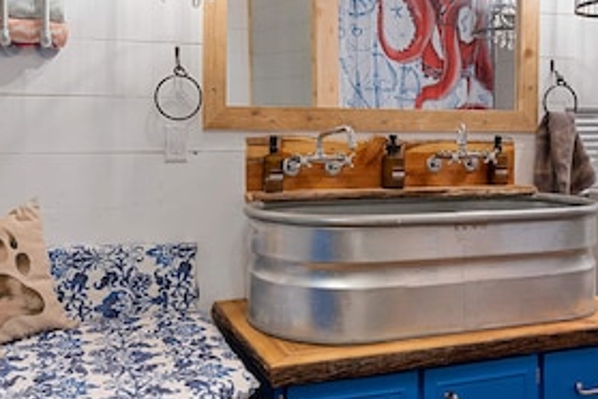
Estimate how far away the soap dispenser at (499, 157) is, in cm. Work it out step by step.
Edge pixels: (500, 135), (500, 185)
Physical size ≈ 20.6 cm
Size in pixels = 185 - 135 = 50 px
Focal length ≈ 660 px
Depth = focal length * physical size / size in pixels = 660 * 20.6 / 50 = 271.9 cm
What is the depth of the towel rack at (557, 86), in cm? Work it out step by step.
Edge pixels: (551, 59), (551, 111)
Physical size ≈ 22.5 cm
Size in pixels = 111 - 59 = 52 px
Depth = focal length * physical size / size in pixels = 660 * 22.5 / 52 = 285.6 cm
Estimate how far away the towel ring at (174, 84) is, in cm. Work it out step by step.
Edge pixels: (177, 45), (177, 123)
Physical size ≈ 27.3 cm
Size in pixels = 123 - 45 = 78 px
Depth = focal length * physical size / size in pixels = 660 * 27.3 / 78 = 231.0 cm
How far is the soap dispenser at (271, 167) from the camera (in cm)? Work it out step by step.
Edge pixels: (273, 135), (273, 193)
Physical size ≈ 21.0 cm
Size in pixels = 193 - 135 = 58 px
Depth = focal length * physical size / size in pixels = 660 * 21.0 / 58 = 239.0 cm
